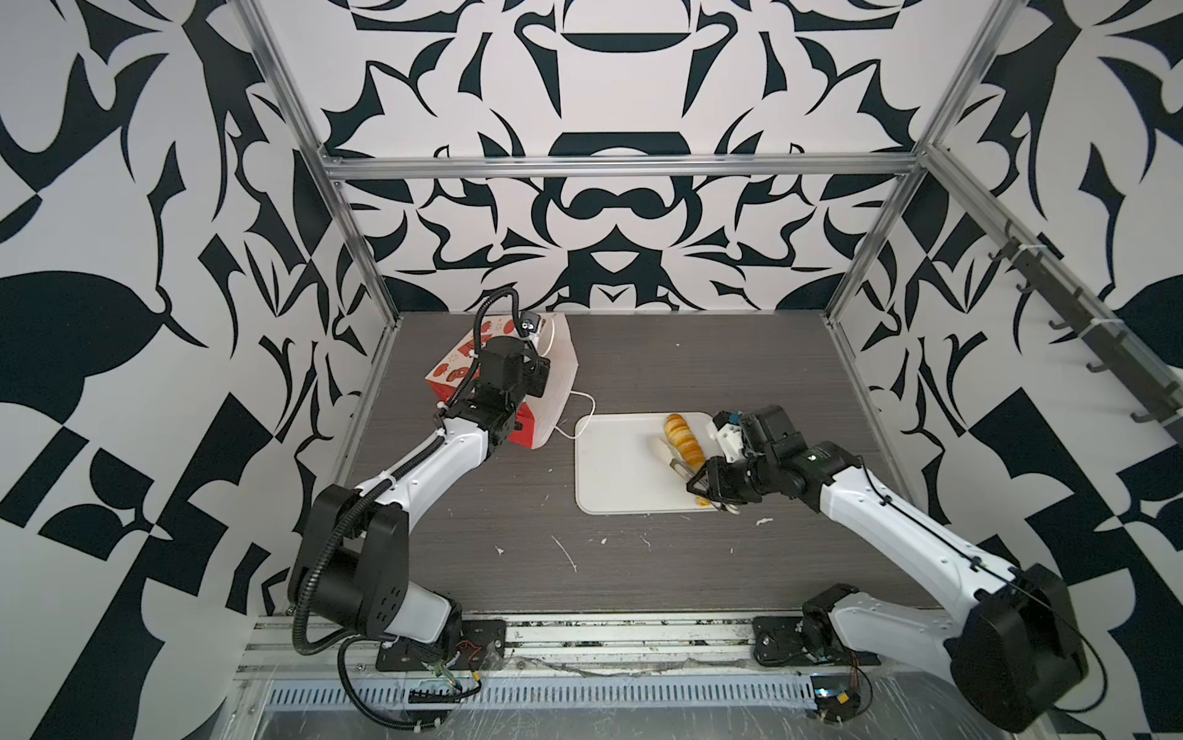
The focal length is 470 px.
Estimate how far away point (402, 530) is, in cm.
45.0
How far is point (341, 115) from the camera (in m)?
0.88
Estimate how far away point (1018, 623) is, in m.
0.40
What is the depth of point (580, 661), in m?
0.74
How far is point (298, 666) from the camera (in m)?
0.73
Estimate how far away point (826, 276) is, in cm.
118.7
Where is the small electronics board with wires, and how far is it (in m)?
(837, 696), 0.713 m
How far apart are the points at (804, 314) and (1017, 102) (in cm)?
58.2
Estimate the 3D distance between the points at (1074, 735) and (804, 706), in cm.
36.3
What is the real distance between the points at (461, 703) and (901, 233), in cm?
121.8
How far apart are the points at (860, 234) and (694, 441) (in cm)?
63.2
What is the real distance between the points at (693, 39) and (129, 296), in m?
0.90
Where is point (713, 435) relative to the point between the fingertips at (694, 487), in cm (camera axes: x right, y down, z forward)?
2.7, -9.5, -2.8
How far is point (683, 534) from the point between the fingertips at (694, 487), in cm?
12.0
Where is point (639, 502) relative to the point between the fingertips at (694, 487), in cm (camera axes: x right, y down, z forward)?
-8.7, 5.2, 8.3
